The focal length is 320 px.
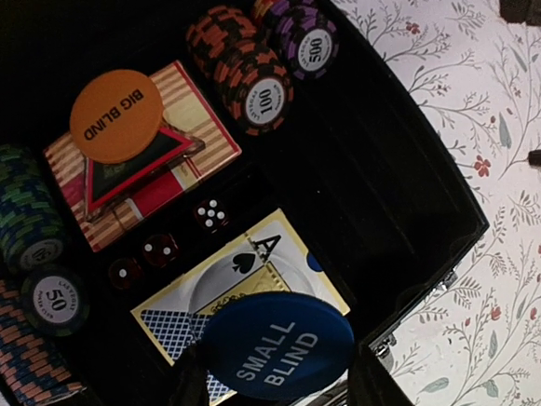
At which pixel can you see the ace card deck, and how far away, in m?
(265, 256), 0.147 m

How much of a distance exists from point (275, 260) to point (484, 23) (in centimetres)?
31.3

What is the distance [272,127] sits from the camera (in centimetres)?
17.5

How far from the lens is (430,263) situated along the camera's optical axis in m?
0.156

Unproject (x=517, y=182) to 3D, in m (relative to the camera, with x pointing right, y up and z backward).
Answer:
(0.208, 0.017, -0.212)

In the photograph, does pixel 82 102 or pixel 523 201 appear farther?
pixel 523 201

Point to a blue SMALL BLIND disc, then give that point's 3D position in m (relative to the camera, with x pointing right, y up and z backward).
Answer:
[279,345], at (0.003, -0.042, -0.088)

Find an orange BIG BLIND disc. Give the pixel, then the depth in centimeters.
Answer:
[115, 115], 13.5 centimeters

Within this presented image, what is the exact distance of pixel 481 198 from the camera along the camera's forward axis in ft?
0.667

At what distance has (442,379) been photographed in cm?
18.0

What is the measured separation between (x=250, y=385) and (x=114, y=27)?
18.2 cm

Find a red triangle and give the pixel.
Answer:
[135, 172]

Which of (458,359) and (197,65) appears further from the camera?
(458,359)

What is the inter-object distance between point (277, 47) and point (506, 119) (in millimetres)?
212

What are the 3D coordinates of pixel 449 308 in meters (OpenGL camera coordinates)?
(0.123, -0.073, -0.188)

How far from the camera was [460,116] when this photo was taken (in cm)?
21.0

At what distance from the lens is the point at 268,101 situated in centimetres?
16.3

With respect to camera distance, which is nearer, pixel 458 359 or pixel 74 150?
pixel 74 150

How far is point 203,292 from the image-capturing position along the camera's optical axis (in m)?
0.140

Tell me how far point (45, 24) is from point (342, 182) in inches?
7.28

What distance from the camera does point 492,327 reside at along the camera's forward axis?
0.191 m
